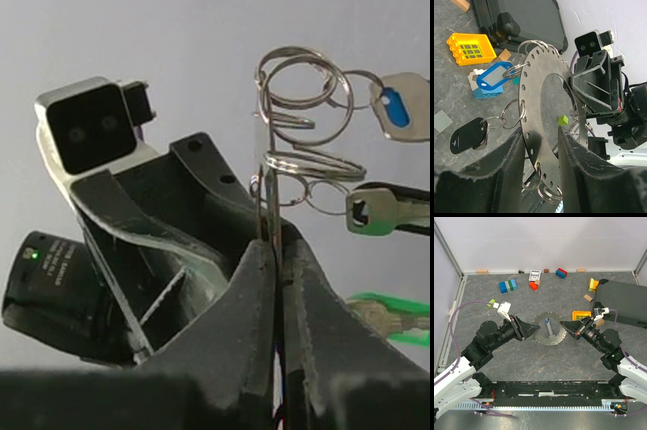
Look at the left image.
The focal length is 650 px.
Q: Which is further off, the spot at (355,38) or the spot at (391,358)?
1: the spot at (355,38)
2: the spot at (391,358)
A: 1: the spot at (355,38)
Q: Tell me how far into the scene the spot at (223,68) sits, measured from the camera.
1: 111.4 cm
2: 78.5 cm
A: 2: 78.5 cm
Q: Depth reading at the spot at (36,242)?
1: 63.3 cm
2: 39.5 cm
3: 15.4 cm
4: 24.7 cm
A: 2: 39.5 cm
